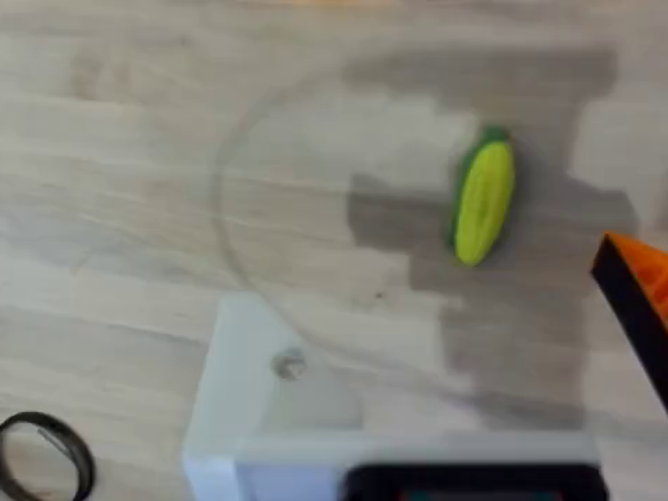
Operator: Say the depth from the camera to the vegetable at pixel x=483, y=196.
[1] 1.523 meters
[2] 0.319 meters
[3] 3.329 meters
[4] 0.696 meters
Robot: 2
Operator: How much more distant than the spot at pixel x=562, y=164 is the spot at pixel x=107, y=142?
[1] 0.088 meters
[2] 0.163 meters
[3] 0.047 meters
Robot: 1
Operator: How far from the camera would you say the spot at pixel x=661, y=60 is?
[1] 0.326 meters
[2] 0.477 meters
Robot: 1
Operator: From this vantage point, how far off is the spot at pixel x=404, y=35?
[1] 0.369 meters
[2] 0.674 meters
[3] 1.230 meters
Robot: 1
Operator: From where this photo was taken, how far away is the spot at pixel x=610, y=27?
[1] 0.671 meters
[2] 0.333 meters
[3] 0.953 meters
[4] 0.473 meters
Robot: 2
